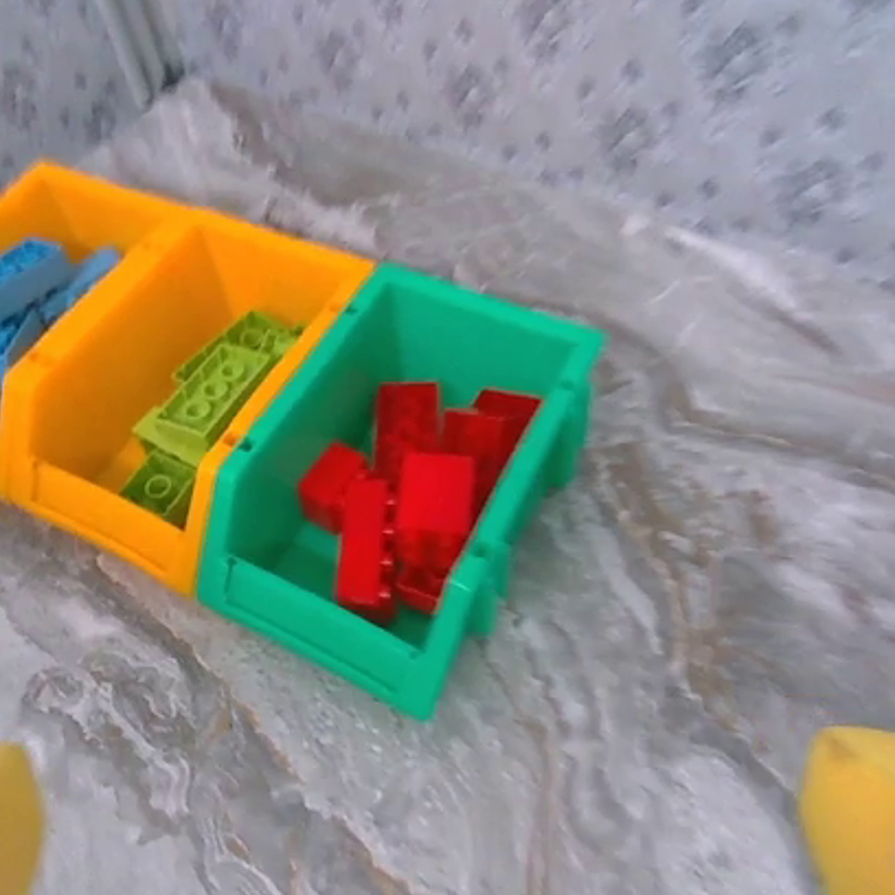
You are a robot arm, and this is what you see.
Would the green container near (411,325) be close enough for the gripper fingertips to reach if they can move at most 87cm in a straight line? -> yes
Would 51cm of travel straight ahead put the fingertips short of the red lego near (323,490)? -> no
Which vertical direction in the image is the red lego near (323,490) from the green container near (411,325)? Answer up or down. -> down
